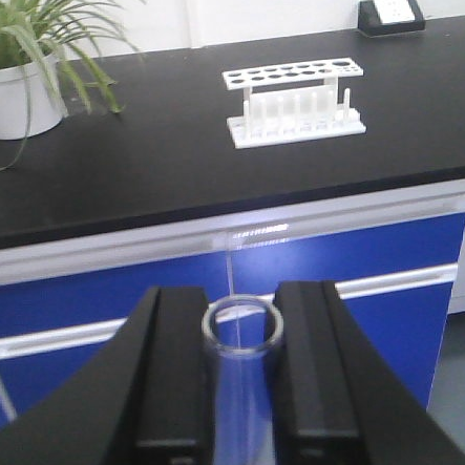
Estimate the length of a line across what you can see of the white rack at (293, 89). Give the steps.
Actual size ≈ 12.9 cm
Opposite edges: (290, 62), (300, 140)
Apparent size = √((300 − 290)² + (140 − 62)²) = 79 px
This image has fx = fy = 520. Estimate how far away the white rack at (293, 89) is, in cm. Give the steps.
Depth = focal length × actual size ÷ apparent size = 520 × 12.9 ÷ 79 = 84.9 cm
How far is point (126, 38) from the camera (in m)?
1.26
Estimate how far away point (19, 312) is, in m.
0.76
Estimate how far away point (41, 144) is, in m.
0.87
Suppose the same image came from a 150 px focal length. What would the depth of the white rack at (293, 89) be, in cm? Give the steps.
Depth = focal length × actual size ÷ apparent size = 150 × 12.9 ÷ 79 = 24.5 cm
